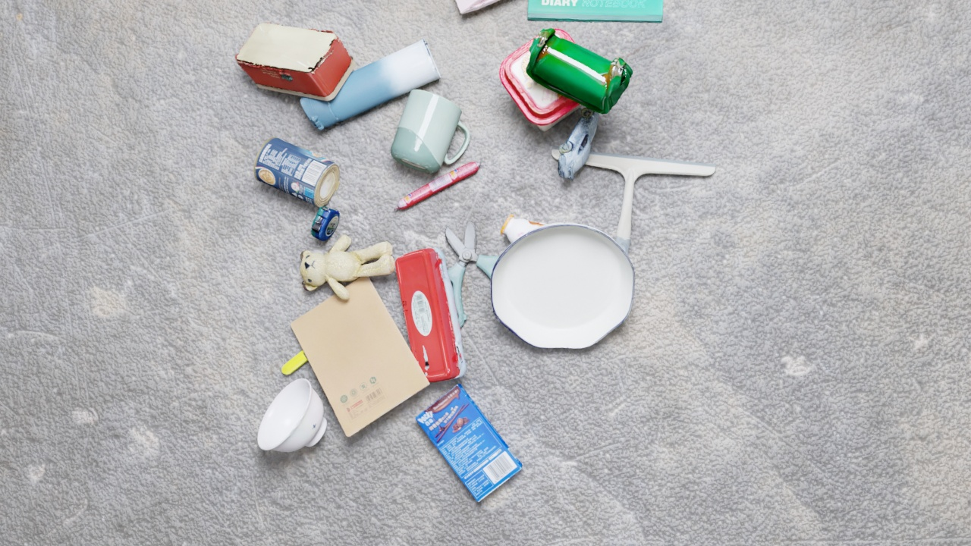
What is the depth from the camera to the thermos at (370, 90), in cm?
108.7
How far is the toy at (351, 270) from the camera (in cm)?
106.8
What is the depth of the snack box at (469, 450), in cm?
104.7
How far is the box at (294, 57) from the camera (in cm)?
106.2
